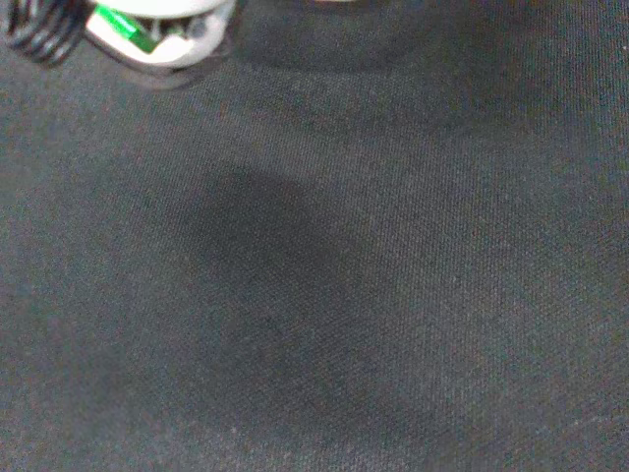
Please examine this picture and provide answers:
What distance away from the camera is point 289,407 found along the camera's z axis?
0.378 feet

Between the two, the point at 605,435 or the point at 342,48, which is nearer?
the point at 605,435

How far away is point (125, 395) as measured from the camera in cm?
11.9

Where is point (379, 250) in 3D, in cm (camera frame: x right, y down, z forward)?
(1.3, 0.3, 12.8)

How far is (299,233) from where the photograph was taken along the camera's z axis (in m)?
0.13

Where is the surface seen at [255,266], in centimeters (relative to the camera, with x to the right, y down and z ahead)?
(-1.3, 0.6, 12.9)

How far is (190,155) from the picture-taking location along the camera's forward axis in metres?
0.14

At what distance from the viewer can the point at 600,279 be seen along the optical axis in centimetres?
12.2

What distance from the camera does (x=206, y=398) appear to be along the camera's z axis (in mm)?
117

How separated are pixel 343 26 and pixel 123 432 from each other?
0.11 metres

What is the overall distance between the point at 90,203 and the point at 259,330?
0.05 m

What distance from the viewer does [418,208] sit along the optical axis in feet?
0.43

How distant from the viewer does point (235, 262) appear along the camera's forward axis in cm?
13.0

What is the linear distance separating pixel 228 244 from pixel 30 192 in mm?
50

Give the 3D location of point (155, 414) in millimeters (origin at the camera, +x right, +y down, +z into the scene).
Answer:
(-31, 34, 117)

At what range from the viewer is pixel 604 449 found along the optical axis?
108 mm

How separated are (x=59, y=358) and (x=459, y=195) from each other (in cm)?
9.1

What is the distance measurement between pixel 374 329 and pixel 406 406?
16 millimetres
